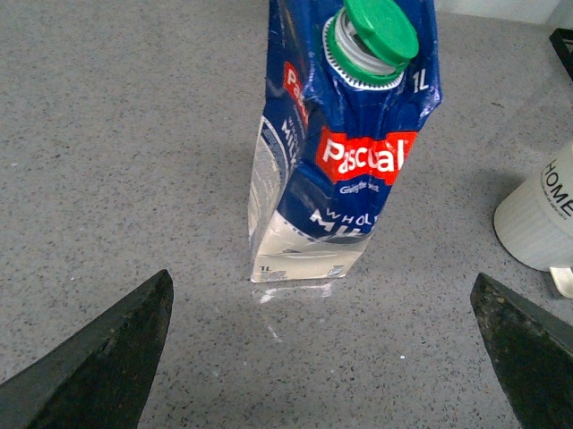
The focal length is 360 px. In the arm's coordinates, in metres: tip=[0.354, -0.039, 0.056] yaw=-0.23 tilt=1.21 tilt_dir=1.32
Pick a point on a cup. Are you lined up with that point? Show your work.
Cup: at (534, 218)
Where the gripper would land if lowered vertically: (279, 411)
Gap right in the image ~ 0.193 m
Gap up in the image ~ 0.127 m
Image right, in the arm's axes = (cos(yaw), sin(yaw)) = (cos(-0.23), sin(-0.23)) = (0.974, -0.228)
Image up, in the arm's axes = (-sin(yaw), cos(yaw)) = (0.228, 0.974)
Move = gap right * image right + gap up * image up = 0.193 * (0.974, -0.228) + 0.127 * (0.228, 0.974) = (0.217, 0.080) m
New position = tip + move = (0.354, -0.039) + (0.217, 0.080) = (0.571, 0.041) m
Length of the move = sqrt(0.217**2 + 0.080**2) = 0.231 m
Lined up (within 0.02 m)? 0.231 >= 0.02, so no
